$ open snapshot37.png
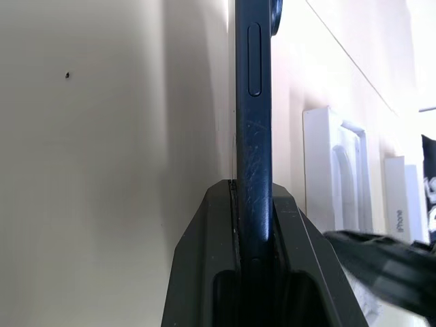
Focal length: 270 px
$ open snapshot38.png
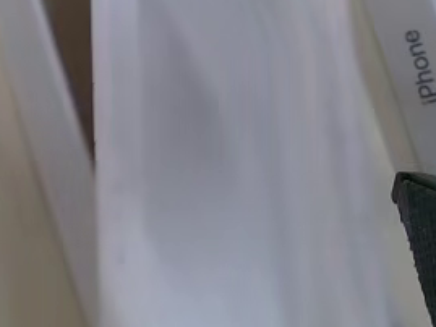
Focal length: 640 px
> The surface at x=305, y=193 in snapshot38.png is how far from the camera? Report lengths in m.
approx. 0.171 metres
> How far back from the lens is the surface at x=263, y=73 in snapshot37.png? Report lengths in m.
approx. 0.070 metres
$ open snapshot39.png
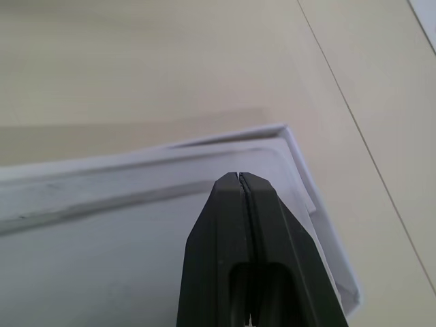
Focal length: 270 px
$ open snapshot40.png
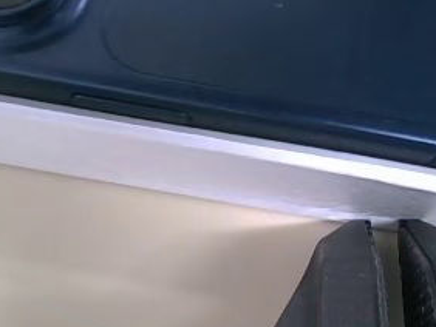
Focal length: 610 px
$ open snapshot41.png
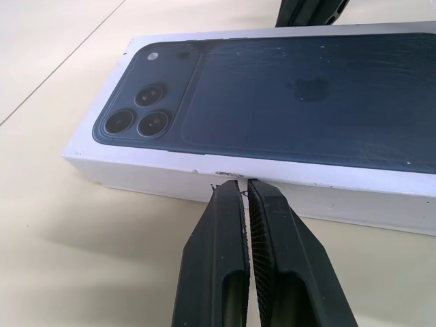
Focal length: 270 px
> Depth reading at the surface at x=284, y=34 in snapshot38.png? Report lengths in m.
approx. 0.179 metres
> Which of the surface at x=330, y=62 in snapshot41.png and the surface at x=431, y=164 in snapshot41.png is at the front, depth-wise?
the surface at x=431, y=164 in snapshot41.png
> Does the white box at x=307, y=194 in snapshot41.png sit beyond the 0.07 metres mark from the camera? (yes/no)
yes
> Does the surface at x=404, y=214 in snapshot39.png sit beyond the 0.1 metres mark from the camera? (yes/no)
yes
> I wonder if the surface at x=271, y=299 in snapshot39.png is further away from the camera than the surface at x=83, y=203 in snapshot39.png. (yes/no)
no
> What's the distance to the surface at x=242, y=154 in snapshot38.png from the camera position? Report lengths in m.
approx. 0.163 metres
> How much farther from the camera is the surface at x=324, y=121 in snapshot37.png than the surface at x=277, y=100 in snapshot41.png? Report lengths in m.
0.076 metres
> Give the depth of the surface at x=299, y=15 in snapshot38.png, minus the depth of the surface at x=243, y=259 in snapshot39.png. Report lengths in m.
0.124 metres
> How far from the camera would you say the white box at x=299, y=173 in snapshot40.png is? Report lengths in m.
approx. 0.093 metres
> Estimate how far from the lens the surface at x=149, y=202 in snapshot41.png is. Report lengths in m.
approx. 0.144 metres
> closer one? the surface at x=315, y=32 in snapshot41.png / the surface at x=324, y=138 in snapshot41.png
the surface at x=324, y=138 in snapshot41.png
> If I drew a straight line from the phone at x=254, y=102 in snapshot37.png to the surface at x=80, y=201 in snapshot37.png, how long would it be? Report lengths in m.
approx. 0.061 metres
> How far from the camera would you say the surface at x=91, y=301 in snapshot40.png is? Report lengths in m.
approx. 0.099 metres
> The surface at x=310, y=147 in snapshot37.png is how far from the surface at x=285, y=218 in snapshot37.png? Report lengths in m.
approx. 0.137 metres
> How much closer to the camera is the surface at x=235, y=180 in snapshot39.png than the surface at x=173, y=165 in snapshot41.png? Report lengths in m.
0.026 metres
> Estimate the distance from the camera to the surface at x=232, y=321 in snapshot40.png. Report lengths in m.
approx. 0.093 metres
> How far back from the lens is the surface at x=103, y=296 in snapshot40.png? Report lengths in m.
approx. 0.099 metres
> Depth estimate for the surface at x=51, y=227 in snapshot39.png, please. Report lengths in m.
approx. 0.083 metres
